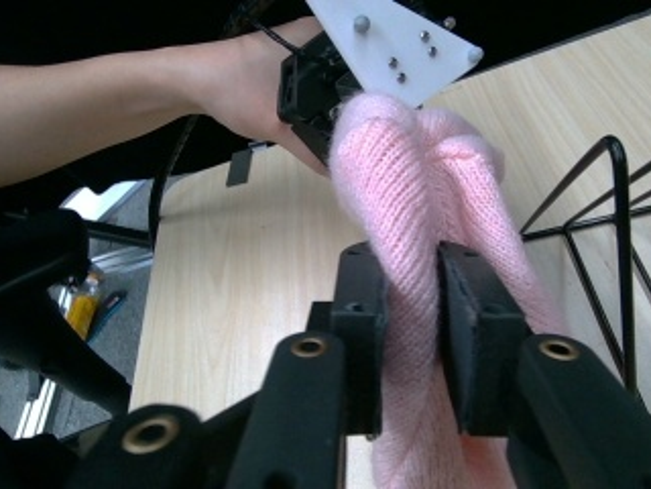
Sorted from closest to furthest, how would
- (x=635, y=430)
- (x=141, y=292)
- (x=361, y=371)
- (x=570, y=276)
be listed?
1. (x=635, y=430)
2. (x=361, y=371)
3. (x=570, y=276)
4. (x=141, y=292)

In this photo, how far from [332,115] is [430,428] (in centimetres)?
17.6

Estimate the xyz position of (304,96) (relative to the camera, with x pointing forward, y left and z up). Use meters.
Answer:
(0.220, 0.010, 0.073)

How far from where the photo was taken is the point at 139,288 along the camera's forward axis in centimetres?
138.8

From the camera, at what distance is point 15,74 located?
30.1 centimetres

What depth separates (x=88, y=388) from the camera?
21.56 inches

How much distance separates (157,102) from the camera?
0.943 ft

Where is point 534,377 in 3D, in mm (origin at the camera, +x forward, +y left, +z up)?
(62, -31, -20)

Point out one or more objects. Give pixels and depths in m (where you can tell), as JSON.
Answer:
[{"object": "white three-cornered plate", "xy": [395, 39], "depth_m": 0.178}, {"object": "soft pink knitted cloth", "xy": [430, 204]}]

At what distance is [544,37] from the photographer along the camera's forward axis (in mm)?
1072

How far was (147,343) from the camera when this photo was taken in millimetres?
360

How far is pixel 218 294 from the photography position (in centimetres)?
36.0

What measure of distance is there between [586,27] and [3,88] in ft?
4.056

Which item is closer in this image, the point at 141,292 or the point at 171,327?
the point at 171,327

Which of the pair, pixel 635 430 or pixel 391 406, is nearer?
pixel 635 430

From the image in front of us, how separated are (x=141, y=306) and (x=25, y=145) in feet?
3.645

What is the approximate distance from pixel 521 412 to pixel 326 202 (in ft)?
1.020

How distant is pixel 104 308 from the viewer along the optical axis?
137.5cm
